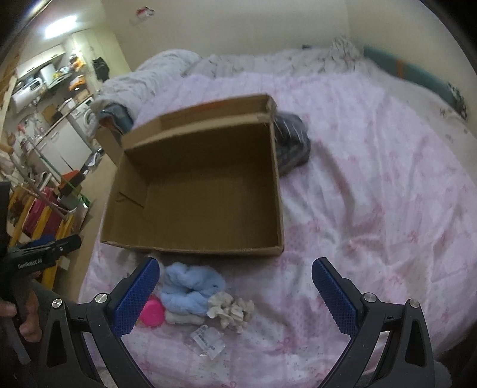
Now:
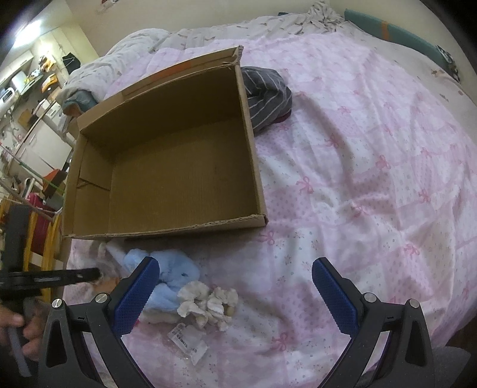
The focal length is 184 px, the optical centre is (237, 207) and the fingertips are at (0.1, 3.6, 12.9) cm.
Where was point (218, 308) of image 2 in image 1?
[239, 313]
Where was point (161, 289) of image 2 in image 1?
[194, 296]
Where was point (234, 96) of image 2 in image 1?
[266, 147]
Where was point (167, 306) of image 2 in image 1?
[197, 309]
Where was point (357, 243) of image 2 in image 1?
[349, 273]
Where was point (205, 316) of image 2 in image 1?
[229, 319]
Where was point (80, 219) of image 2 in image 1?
[117, 229]
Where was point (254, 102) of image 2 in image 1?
[279, 150]
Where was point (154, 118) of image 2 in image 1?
[194, 153]
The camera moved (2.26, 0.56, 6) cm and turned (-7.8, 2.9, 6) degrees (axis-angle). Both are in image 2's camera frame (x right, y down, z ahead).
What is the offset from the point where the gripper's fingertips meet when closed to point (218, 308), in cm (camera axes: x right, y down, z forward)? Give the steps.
Same point in image 1: (239, 313)
Lens distortion: too large to triangulate
Depth by eye: about 15.7 cm
Right of the camera: about -1.8 cm
Down from the camera: about 9.8 cm
Offset = (right, down, depth) - fingertips = (-1.8, 9.8, 15.7) - (0.1, 3.6, 12.9) = (-1.9, 6.2, 2.8) cm
Would closing now pinch that exact spot? no
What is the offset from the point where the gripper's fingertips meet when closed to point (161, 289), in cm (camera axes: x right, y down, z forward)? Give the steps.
Same point in image 1: (194, 296)
Lens distortion: too large to triangulate
Depth by eye: about 15.9 cm
Right of the camera: about -7.6 cm
Down from the camera: about 8.3 cm
Offset = (right, down, depth) - fingertips = (-7.6, 8.3, 15.9) - (0.1, 3.6, 12.9) = (-7.7, 4.7, 3.0) cm
Would closing now pinch that exact spot? no
